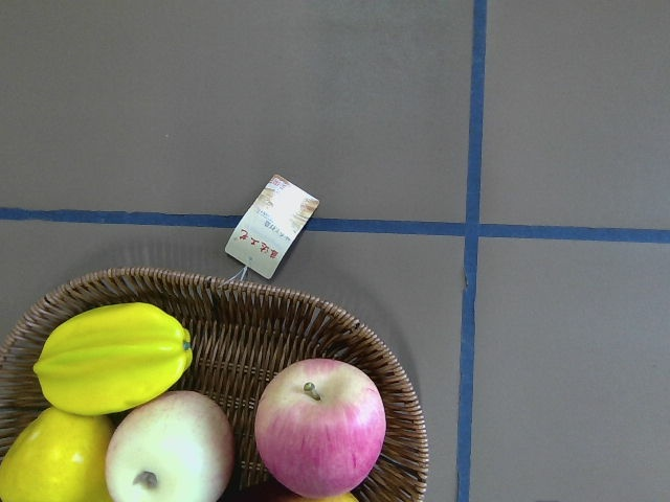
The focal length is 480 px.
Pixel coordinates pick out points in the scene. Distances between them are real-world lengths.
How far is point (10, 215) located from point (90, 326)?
0.14 metres

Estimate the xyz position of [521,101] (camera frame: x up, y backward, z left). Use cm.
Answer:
(11.2, -36.7, -14.1)

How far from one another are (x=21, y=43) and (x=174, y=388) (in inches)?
12.08

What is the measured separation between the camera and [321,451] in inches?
10.89

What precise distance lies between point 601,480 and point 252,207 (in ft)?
1.08

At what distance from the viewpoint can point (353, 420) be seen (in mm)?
284

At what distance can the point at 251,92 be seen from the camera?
381 millimetres

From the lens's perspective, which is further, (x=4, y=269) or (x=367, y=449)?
(x=4, y=269)

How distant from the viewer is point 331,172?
374 mm

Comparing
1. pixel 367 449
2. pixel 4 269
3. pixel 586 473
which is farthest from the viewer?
pixel 4 269

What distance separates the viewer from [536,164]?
0.36 m

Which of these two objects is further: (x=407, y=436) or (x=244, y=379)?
(x=244, y=379)

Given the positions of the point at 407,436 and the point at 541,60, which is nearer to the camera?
the point at 407,436

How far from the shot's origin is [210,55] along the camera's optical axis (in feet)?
1.26

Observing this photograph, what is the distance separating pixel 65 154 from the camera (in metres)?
0.39

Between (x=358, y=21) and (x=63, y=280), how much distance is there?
0.31 m

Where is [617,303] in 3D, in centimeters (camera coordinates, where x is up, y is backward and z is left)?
(-4.0, -35.8, -20.8)

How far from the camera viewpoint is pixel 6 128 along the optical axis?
0.39 meters

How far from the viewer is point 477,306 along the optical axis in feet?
1.20

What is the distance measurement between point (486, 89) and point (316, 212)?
6.31 inches

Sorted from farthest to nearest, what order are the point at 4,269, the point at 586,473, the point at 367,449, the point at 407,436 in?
the point at 4,269 → the point at 586,473 → the point at 407,436 → the point at 367,449

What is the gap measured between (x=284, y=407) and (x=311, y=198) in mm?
158

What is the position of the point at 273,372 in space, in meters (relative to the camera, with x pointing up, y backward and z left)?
(-0.093, -0.363, 0.047)
